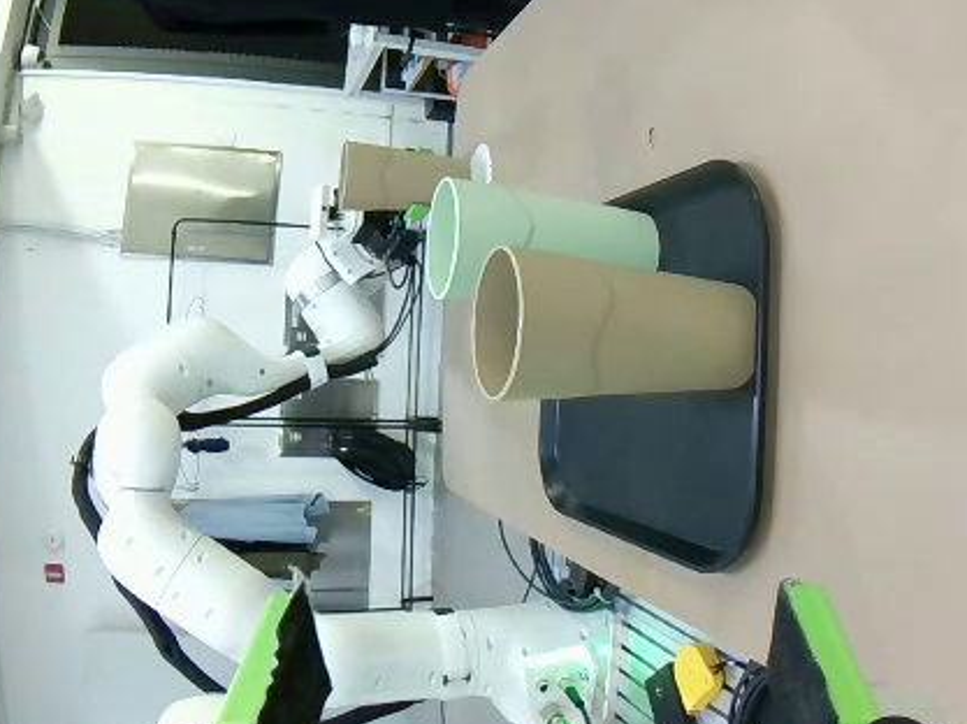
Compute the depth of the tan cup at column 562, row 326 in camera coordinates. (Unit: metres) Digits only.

0.431

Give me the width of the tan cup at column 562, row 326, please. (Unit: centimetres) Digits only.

6.9

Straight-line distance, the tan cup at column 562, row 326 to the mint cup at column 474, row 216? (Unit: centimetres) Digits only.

14.8

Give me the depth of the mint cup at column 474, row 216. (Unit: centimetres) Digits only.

54.4

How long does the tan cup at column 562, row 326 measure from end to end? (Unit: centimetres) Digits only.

16.8

